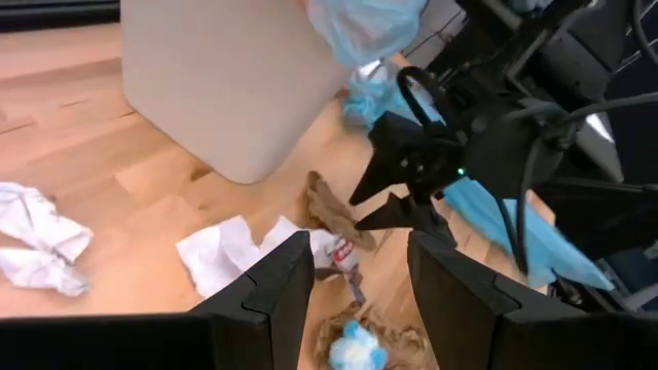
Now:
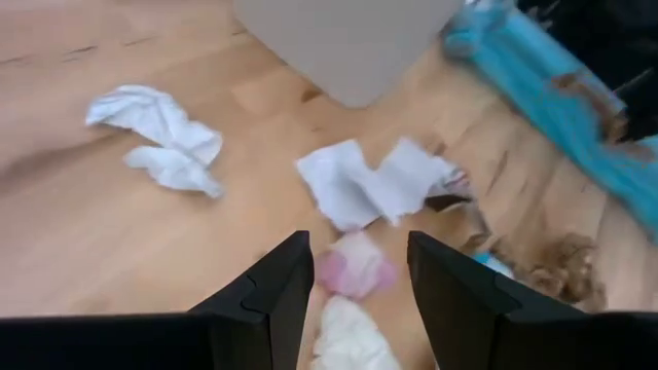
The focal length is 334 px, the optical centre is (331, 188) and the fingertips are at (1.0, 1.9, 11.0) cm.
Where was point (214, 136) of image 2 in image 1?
[82, 229]
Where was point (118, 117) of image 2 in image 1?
out of view
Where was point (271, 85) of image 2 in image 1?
[160, 166]
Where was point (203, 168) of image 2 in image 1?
[66, 264]
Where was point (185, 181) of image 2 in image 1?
[43, 281]
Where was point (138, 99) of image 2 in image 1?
[1, 195]
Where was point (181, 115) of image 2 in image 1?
[48, 210]
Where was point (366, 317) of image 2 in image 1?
out of view
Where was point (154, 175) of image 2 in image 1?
[10, 276]
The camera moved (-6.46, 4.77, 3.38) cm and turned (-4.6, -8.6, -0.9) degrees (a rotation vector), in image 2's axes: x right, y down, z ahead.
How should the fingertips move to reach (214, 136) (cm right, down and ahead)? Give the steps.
Match in image 1: (82, 229)
Lens distortion: small
With the camera's turn undone = (82, 229) rotated by (4.6, 8.6, 0.9) degrees = (153, 196)
Parallax in x = 153 - 214 = -61 px
Pixels from centre = 153 - 331 = -178 px
Depth = (focal length * move right - pixels from centre * move ahead) / parallax = (334 * (-6.46) - (-178) * 3.38) / (-61) = (-2157.64 - (-601.64)) / (-61) = -1556 / (-61) = 25.5 cm
Right of the camera = (x - centre x) * depth / focal length = (214 - 331) * 25.5 / 334 = -8.9 cm
Down from the camera = (y - centre y) * depth / focal length = (136 - 188) * 25.5 / 334 = -4.0 cm
Offset = (right, down, depth) - fingertips = (-8.9, -4.0, 25.5) - (1.0, 1.9, 11.0) = (-9.9, -5.9, 14.5) cm
Between the fingers? no
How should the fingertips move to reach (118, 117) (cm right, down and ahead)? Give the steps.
Match in image 1: out of view, so can't triangulate
Estimated depth ≈ 24.2 cm
Right of the camera ≈ -15.6 cm
Down from the camera ≈ -5.2 cm
Offset = (right, down, depth) - fingertips = (-15.6, -5.2, 24.2) - (1.0, 1.9, 11.0) = (-16.6, -7.1, 13.2) cm
Between the fingers? no
